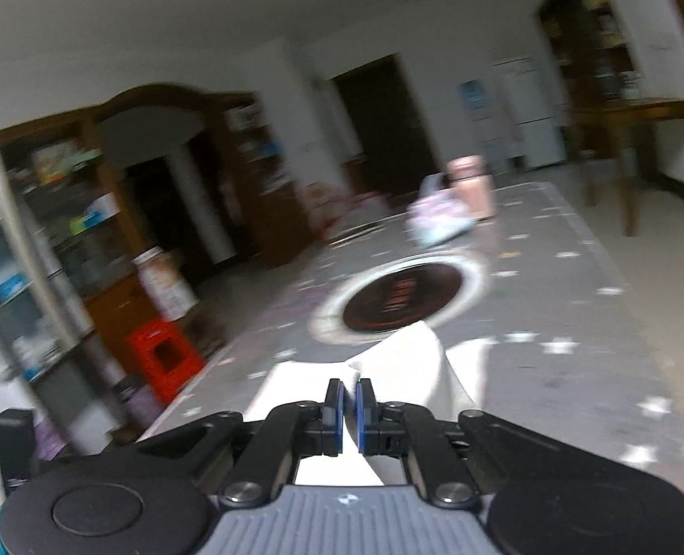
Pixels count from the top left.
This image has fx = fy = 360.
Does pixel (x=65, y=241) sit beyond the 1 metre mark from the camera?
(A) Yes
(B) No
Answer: A
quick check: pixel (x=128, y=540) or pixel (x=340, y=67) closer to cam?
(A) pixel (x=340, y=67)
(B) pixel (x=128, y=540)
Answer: B
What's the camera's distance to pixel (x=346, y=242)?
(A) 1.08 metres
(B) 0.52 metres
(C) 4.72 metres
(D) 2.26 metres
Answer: A
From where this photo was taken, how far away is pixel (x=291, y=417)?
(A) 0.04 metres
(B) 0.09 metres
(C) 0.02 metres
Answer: B
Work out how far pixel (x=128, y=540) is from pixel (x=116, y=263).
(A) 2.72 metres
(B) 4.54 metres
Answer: A
